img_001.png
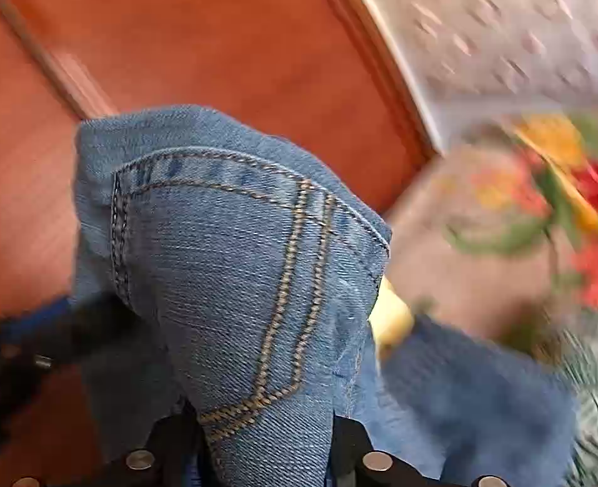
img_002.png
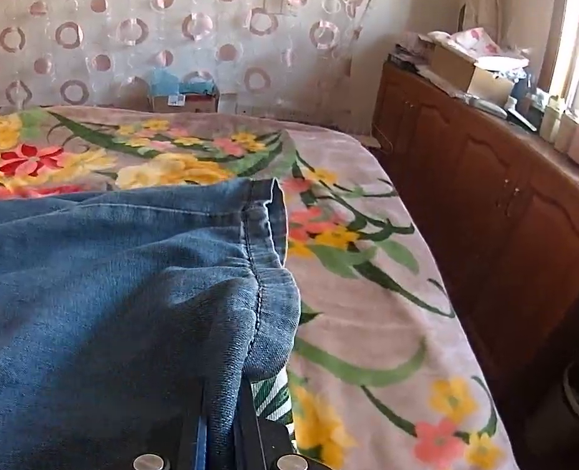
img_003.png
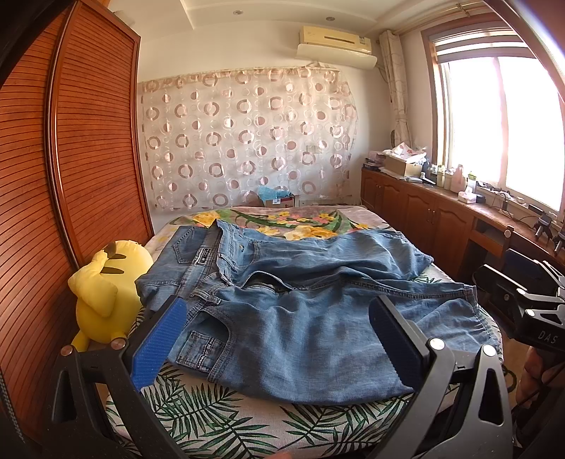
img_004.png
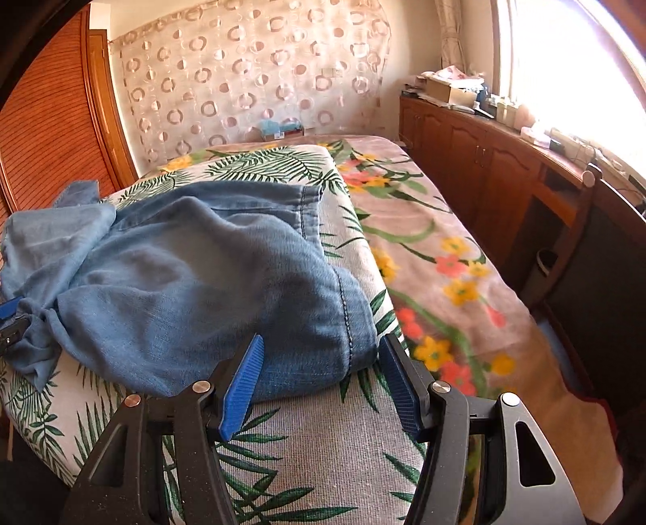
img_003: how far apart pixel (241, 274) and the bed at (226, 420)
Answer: 26.0 cm
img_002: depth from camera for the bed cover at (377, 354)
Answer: 56.3 cm
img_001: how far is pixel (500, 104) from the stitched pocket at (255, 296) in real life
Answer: 198.8 cm
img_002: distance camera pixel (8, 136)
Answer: 92.4 cm
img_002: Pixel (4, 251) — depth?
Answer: 19.4 cm
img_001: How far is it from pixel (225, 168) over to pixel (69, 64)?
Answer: 59.8 cm
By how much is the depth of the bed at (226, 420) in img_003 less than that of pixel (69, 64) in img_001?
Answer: 32.2 cm
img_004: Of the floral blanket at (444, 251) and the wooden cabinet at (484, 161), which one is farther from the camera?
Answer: the wooden cabinet
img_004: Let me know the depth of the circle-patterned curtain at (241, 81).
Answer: 140.4 cm
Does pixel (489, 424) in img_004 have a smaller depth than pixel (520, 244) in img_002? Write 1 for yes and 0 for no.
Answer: 1
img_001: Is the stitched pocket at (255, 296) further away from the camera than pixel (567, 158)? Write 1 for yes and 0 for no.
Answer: 0
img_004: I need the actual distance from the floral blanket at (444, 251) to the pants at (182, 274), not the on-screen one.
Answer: 59.1 cm
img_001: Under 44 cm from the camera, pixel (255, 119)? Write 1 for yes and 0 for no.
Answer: 0
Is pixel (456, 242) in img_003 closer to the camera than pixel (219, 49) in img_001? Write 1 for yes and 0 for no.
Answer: 0
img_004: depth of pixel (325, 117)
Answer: 167.2 cm
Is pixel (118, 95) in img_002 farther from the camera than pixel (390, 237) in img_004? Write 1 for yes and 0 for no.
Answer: 1
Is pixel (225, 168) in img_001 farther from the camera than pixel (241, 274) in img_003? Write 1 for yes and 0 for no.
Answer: 0
